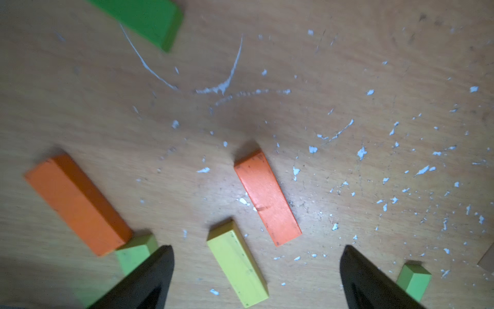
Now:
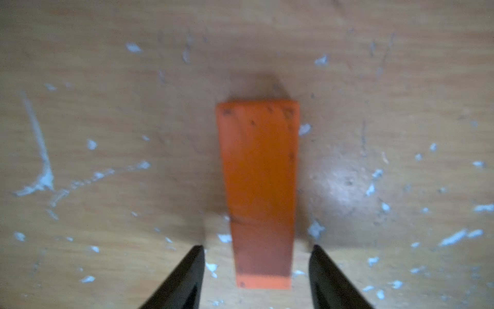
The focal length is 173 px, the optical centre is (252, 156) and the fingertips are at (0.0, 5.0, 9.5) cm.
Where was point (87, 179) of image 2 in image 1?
[249, 92]
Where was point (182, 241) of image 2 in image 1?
[285, 147]
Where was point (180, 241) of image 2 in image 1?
[284, 147]
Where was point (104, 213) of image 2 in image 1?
[247, 117]
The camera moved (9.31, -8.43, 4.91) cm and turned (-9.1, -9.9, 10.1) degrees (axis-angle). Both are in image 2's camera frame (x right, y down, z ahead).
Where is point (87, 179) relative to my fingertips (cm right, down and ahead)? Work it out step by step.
Same point in image 1: (249, 92)
Lens distortion: small
Corrected for the turn = (249, 92) rotated by (9.1, 9.9, -10.1) degrees = (265, 57)
Parallax in x = 265 - 87 = 178 px
Pixels from centre = 265 - 252 = 13 px
Depth = (focal length · move right - pixels from centre · move ahead) / parallax = (173 · 9.31 - 13 · 4.91) / 178 = (1610.63 - 63.83) / 178 = 1546.8 / 178 = 8.7 cm
Right of the camera = (x - centre x) · depth / focal length = (87 - 252) · 8.7 / 173 = -8.3 cm
Down from the camera = (y - centre y) · depth / focal length = (179 - 156) · 8.7 / 173 = 1.2 cm
Offset = (right, down, depth) - fingertips = (-8.3, 1.2, 8.7) - (0.0, 5.0, 9.5) = (-8.3, -3.8, -0.8) cm
Between the fingers? no
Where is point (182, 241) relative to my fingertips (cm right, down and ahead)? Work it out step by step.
Same point in image 1: (285, 147)
Lens distortion: small
Corrected for the turn = (285, 147) rotated by (9.1, 9.9, -10.1) degrees = (314, 109)
Parallax in x = 314 - 182 = 132 px
Pixels from centre = 314 - 252 = 62 px
Depth = (focal length · move right - pixels from centre · move ahead) / parallax = (173 · 9.31 - 62 · 4.91) / 132 = (1610.63 - 304.42) / 132 = 1306.21 / 132 = 9.9 cm
Right of the camera ≈ -4.0 cm
Down from the camera ≈ 4.6 cm
Offset = (right, down, depth) - fingertips = (-4.0, 4.6, 9.9) - (0.0, 5.0, 9.5) = (-4.0, -0.4, 0.4) cm
Between the fingers? maybe
